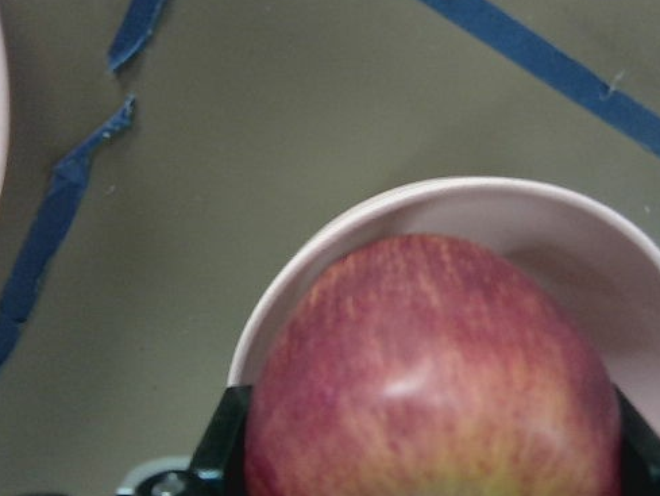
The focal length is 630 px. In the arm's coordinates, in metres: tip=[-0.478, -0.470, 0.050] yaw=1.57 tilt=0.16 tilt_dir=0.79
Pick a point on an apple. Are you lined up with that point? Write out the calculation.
Apple: at (432, 439)
Spot straight below the gripper: (418, 414)
Gap right in the picture: about -0.004 m
Gap up in the picture: about 0.023 m (measured in the arm's xy plane; from this camera angle, the point appears below the landing spot)
Picture right, in the arm's axes = (cos(yaw), sin(yaw)) = (cos(1.57), sin(1.57)) = (0.001, 1.000)
Picture up, in the arm's axes = (-sin(yaw), cos(yaw)) = (-1.000, 0.001)
Move = gap right * picture right + gap up * picture up = -0.004 * (0.001, 1.000) + 0.023 * (-1.000, 0.001) = (-0.023, -0.004) m
Goal = tip + move = (-0.478, -0.470) + (-0.023, -0.004) = (-0.501, -0.474) m
Length of the move = sqrt((-0.023)^2 + (-0.004)^2) = 0.023 m
Lined up (within 0.02 m)? 0.023 >= 0.02, so no
